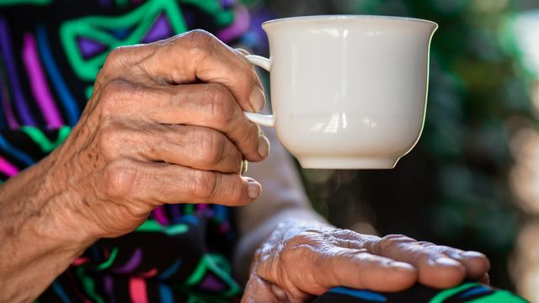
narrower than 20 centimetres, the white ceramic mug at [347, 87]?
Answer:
Yep
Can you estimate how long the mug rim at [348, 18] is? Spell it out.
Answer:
Eight centimetres
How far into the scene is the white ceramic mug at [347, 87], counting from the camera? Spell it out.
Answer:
Fifty-four centimetres
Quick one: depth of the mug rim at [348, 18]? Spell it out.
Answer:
Fifty-three centimetres
